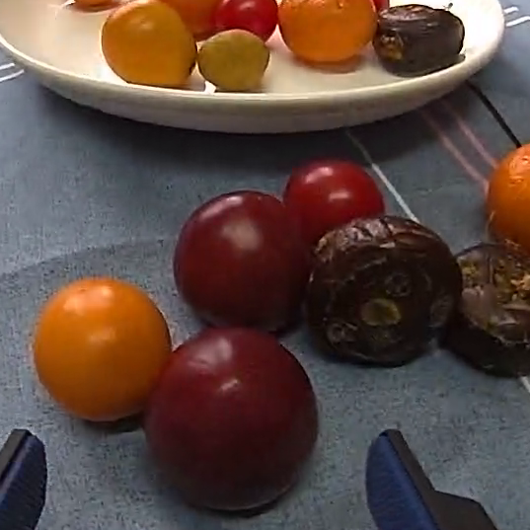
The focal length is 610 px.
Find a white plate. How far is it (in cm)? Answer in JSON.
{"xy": [40, 30], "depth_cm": 27.4}
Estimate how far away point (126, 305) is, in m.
0.145
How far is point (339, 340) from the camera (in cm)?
15.7
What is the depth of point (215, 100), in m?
0.191
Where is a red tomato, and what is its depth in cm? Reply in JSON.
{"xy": [325, 194], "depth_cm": 17.7}
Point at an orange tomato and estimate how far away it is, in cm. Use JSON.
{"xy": [101, 338], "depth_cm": 14.1}
